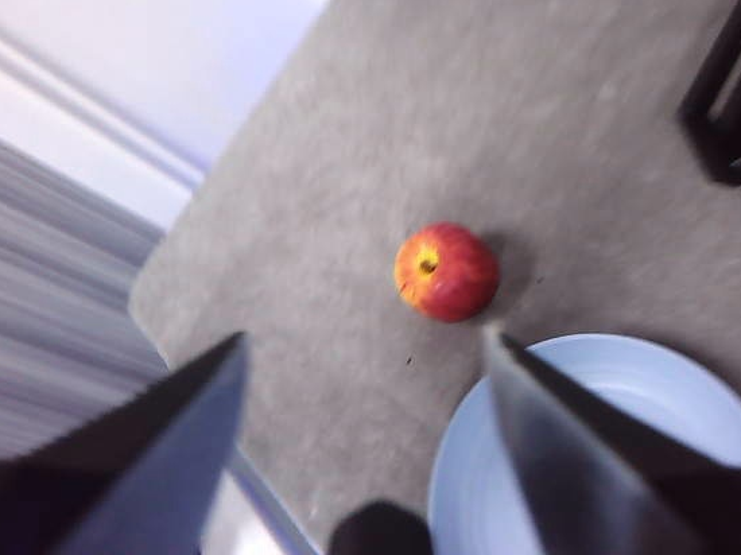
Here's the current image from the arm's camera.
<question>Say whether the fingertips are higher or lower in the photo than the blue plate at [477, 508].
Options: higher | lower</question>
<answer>higher</answer>
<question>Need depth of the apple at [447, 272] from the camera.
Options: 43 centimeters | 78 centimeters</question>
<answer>43 centimeters</answer>
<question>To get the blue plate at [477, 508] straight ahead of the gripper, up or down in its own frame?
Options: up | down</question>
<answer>down</answer>
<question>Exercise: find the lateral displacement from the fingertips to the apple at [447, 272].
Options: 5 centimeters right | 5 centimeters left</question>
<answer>5 centimeters right</answer>
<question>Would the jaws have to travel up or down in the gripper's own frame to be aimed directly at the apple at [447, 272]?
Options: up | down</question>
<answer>down</answer>
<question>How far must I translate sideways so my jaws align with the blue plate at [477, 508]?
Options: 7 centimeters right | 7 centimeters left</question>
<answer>7 centimeters right</answer>
